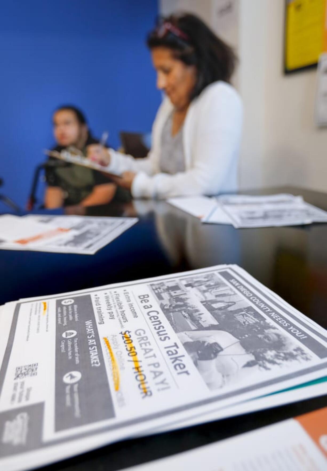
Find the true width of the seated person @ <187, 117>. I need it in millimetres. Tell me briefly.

About 481 millimetres, judging by the image.

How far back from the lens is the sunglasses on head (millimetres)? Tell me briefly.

The sunglasses on head sits about 1125 millimetres away.

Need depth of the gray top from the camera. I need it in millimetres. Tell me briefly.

Estimated at 1233 millimetres.

